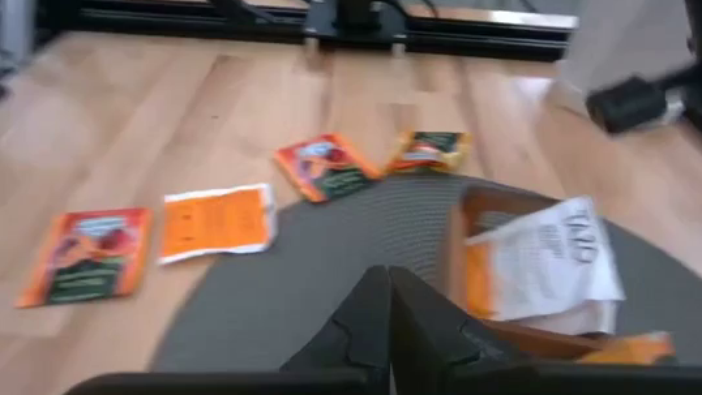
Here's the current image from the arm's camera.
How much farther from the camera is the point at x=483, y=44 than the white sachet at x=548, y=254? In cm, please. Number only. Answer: 31.8
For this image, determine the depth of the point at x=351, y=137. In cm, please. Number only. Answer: 39.0
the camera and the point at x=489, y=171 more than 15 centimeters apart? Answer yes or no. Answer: yes
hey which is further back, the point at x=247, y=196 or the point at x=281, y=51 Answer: point at x=281, y=51
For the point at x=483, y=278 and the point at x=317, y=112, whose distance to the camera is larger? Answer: point at x=317, y=112
